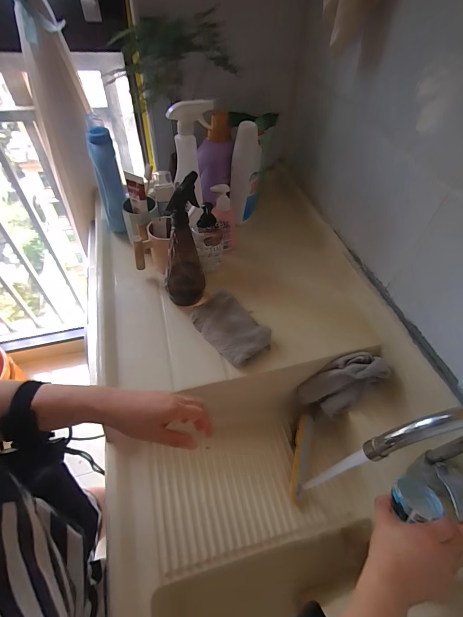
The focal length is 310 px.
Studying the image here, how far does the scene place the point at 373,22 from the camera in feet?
1.817

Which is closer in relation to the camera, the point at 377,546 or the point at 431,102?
the point at 377,546

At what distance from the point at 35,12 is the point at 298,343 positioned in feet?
2.760

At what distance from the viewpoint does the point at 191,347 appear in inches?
25.49

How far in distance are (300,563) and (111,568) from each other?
346 millimetres

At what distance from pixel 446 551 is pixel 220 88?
0.934 meters

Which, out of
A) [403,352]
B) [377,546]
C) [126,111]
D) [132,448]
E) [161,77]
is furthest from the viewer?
[126,111]

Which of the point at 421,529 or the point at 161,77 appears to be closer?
the point at 421,529

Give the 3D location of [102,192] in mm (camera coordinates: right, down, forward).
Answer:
(-306, -275, 725)

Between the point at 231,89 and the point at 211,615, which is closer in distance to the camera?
the point at 211,615

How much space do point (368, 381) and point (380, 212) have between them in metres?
0.649

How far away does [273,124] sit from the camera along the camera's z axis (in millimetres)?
824

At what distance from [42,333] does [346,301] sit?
146.6 centimetres

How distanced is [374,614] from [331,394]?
33.0cm

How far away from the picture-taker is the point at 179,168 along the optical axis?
719mm

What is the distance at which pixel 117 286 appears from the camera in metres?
0.836

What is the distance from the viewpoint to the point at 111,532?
0.459 metres

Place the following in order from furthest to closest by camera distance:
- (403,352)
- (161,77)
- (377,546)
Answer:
(161,77)
(403,352)
(377,546)

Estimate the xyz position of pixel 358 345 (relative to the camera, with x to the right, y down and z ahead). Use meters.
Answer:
(0.259, 0.076, 0.623)

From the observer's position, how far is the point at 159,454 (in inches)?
20.30

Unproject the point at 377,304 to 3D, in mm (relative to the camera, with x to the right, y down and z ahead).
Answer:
(295, -8, 618)

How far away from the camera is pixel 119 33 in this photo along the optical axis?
0.664 m

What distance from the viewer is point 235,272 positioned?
704 millimetres
